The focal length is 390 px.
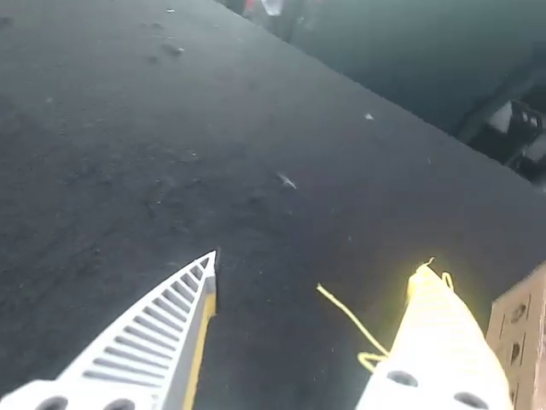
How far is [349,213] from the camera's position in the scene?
287 millimetres

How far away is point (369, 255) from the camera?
10.44 inches

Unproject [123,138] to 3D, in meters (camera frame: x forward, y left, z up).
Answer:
(0.275, 0.098, 0.044)

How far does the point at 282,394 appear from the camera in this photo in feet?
0.622

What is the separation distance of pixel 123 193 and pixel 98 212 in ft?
0.066

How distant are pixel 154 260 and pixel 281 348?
0.084m

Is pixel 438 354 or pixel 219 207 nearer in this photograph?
pixel 438 354

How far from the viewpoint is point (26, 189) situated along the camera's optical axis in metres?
0.227

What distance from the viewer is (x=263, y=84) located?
37.6 cm

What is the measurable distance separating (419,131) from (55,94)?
331 millimetres

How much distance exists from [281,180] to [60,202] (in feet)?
0.482

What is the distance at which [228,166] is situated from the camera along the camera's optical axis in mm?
286

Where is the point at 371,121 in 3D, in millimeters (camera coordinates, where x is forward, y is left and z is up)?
(384, -108, 78)

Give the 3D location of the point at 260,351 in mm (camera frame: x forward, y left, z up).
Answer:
(200, 1, -78)

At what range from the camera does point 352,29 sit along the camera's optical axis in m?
0.618

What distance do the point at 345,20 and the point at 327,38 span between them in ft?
0.139

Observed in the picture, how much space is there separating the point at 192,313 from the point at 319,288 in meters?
0.147

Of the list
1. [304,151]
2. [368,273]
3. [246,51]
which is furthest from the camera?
[246,51]

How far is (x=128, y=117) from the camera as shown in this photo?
0.292 m

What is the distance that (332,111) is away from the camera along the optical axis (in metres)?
0.376

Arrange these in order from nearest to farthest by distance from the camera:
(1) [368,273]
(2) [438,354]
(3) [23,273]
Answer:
(2) [438,354] < (3) [23,273] < (1) [368,273]

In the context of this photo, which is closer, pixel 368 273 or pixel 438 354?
pixel 438 354

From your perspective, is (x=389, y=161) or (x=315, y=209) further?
(x=389, y=161)
